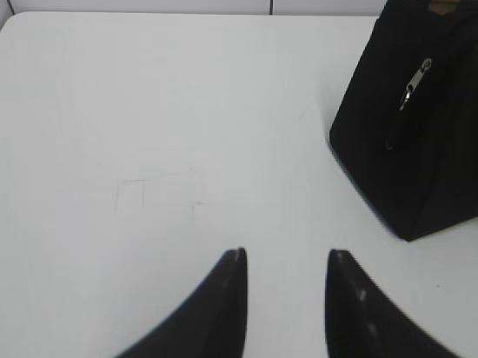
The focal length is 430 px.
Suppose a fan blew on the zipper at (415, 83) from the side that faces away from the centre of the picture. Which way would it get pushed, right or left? left
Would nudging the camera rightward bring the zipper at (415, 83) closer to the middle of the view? yes
